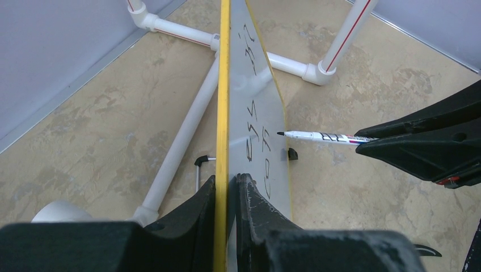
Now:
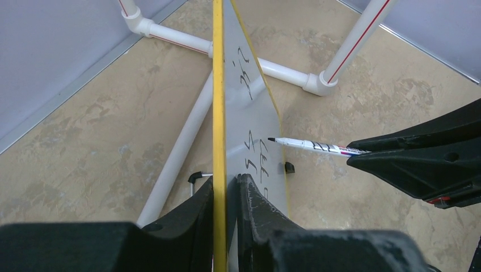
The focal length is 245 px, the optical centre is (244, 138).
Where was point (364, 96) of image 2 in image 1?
[363, 85]
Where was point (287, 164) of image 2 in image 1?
[290, 150]
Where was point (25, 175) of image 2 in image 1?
[38, 161]
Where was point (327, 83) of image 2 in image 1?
[325, 71]
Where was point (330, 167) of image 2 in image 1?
[330, 153]
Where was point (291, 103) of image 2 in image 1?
[291, 93]
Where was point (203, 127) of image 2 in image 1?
[206, 115]
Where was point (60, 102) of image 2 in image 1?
[70, 93]
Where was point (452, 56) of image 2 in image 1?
[451, 46]
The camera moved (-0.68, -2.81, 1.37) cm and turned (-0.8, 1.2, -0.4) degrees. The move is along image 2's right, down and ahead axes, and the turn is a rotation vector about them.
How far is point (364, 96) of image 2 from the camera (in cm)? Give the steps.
Same point in image 1: (363, 85)
Lens distortion: small
Without the rotation = (363, 85) rotated by (0.8, -1.2, 0.4) degrees = (357, 83)
Parallax in y = 83 − 96 = -13 px
Pixels from centre = 83 − 138 = -55 px
Depth = (focal length × move down − pixels from centre × move ahead) / parallax = (245 × (-2.81) − (-55) × 1.37) / (-13) = (-688.45 − (-75.35)) / (-13) = -613.1 / (-13) = 47.2 cm
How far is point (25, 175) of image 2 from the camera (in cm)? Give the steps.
Same point in image 1: (38, 161)
Lens distortion: small
Without the rotation = (38, 161) rotated by (0.8, -1.2, 0.4) degrees = (29, 156)
Parallax in y = 156 − 175 = -19 px
Pixels from centre = 156 − 138 = 18 px
Depth = (focal length × move down − pixels from centre × move ahead) / parallax = (245 × (-2.81) − 18 × 1.37) / (-19) = (-688.45 − 24.66) / (-19) = -713.11 / (-19) = 37.5 cm
